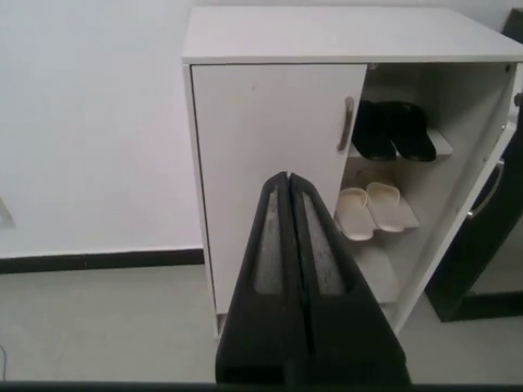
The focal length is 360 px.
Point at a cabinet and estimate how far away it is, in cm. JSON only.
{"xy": [349, 32], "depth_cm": 59.4}
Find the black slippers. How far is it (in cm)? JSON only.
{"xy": [398, 129], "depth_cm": 77.6}
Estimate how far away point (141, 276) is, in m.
1.178
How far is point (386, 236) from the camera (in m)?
1.092
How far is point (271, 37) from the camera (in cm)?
55.2
